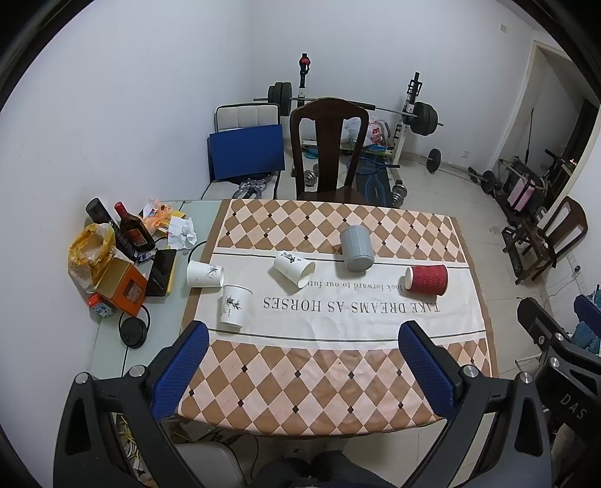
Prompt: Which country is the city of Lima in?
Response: Peru

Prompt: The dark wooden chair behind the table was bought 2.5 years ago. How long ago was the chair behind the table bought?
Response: It was bought 2.5 years ago.

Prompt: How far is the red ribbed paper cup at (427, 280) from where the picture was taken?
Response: about 21.4 inches

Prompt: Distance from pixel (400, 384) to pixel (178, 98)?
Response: about 50.9 inches

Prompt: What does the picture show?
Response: It shows cups on a table covered with a patterned cloth, in a room with exercise weights and wooden chairs.

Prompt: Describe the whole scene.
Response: A table with a brown and cream diamond-patterned cloth holds several cups, most of them lying on their sides. A side surface on the left is cluttered with a bottle, a yellow bag and other items. Behind the table are a dark wooden chair and a barbell on a rack, and dark gripper parts show at the bottom of the view.

